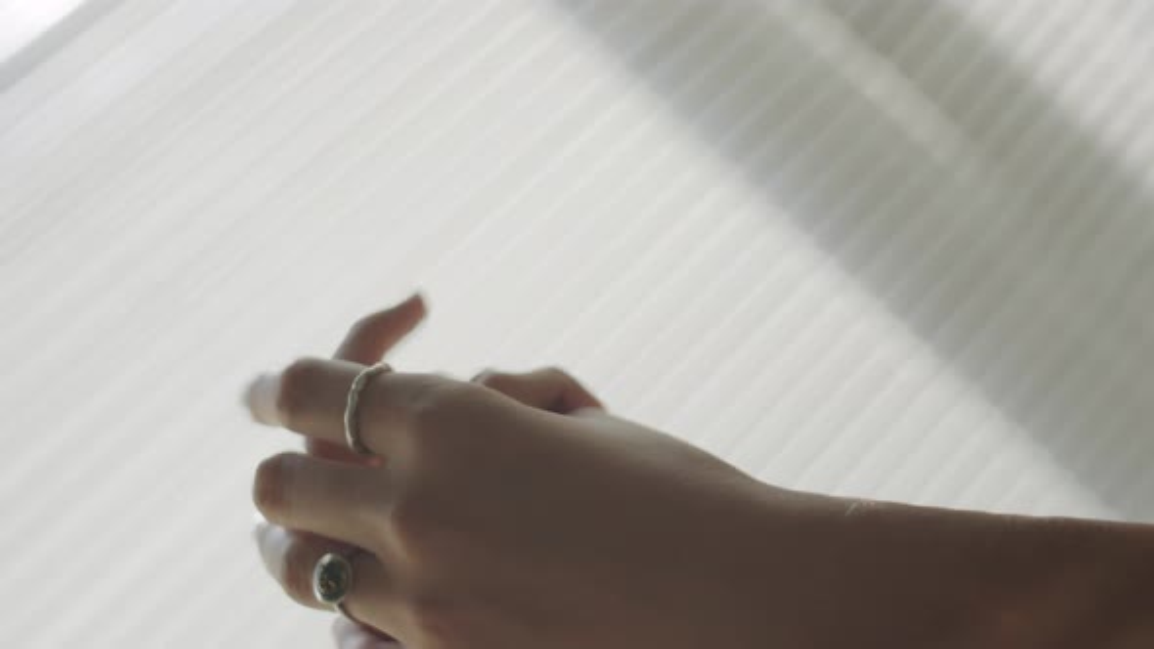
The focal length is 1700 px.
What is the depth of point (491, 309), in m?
0.489
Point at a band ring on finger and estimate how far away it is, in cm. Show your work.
Position in the image: (355, 405)
Opposite edges: (351, 448), (368, 366)
Span in pixels = sqrt((368 - 351)**2 + (448 - 366)**2) = 84 px
Real span ~ 2.0 cm
Depth = focal length * real span / span in pixels = 1700 * 2.0 / 84 = 40.5 cm
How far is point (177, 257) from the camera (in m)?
0.458
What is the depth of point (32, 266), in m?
0.443
